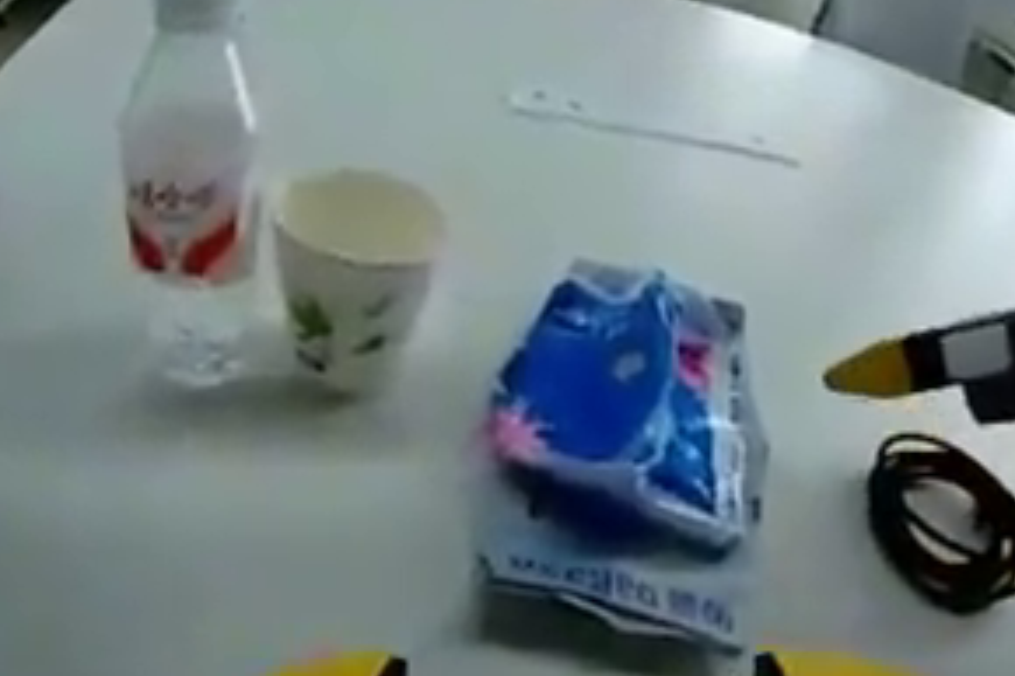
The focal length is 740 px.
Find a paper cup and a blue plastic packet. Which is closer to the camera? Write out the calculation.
Paper cup: pixel (355, 229), depth ≈ 29.0 cm
Blue plastic packet: pixel (617, 397), depth ≈ 32.3 cm
Compare the depths: 29.0 < 32.3
Closer to the camera: paper cup
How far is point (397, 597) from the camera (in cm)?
24.9
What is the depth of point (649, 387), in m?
0.321
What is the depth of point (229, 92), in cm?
21.9
